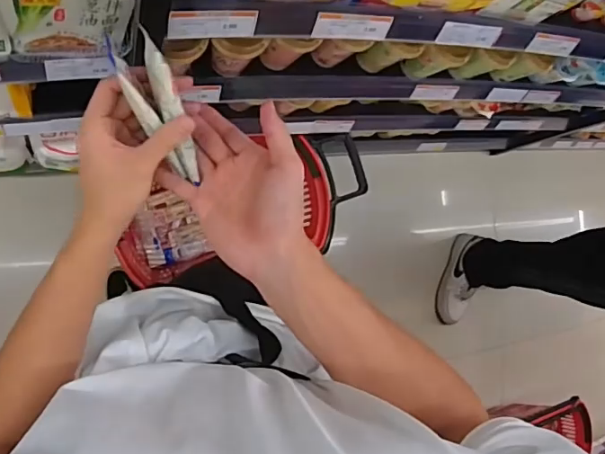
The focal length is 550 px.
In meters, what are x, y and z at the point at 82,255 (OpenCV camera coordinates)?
(-0.173, 0.023, 0.413)

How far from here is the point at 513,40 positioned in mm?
686

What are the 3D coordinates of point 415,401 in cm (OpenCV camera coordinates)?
(9.7, 14.3, 43.7)

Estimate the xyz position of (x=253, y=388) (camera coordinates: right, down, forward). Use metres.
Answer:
(-0.033, 0.117, 0.387)

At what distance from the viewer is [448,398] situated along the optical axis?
44.3 centimetres

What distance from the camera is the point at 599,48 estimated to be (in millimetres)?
746

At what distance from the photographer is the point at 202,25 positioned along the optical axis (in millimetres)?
553

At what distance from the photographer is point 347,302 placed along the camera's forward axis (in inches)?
17.21

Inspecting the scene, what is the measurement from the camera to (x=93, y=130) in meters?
0.40

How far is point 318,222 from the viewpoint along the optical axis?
1.20m

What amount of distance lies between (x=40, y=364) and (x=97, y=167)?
166mm

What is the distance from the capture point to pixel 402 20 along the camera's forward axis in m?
0.61

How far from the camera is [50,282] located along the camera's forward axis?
410mm
